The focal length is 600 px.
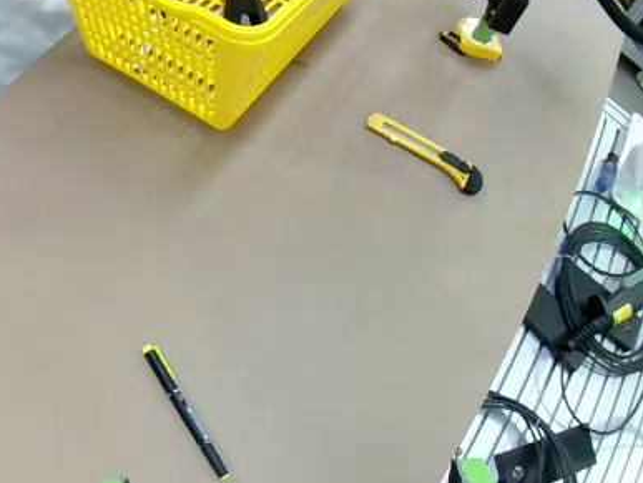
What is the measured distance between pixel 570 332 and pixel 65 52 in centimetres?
73.5

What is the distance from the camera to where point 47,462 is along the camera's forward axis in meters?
0.446

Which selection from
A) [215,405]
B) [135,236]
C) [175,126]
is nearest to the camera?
[215,405]

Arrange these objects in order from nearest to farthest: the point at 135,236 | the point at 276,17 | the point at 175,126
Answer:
the point at 276,17, the point at 135,236, the point at 175,126

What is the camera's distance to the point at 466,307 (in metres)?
0.606

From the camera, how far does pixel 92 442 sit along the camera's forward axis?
46.3 cm

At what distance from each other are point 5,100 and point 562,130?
680mm

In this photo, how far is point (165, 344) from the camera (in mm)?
515

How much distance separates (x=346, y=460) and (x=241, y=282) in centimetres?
19.1

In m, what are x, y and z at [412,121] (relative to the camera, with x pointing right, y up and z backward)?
(0.107, 0.141, -0.690)

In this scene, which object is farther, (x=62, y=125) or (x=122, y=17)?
(x=62, y=125)

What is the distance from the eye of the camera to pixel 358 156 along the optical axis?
2.129 feet

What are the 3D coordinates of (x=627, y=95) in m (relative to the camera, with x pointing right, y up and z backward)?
(1.251, 0.628, -2.212)

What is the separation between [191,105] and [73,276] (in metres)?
0.210

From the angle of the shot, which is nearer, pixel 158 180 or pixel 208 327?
pixel 208 327

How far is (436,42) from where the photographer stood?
76.0 cm

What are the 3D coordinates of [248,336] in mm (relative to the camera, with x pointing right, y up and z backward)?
(-66, -86, -536)

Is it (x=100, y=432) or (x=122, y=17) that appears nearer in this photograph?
(x=100, y=432)

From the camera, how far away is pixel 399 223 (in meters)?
0.627

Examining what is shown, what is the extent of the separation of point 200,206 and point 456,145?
309mm

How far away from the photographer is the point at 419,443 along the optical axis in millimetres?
533

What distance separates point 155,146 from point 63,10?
0.273m

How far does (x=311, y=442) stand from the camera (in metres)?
0.510
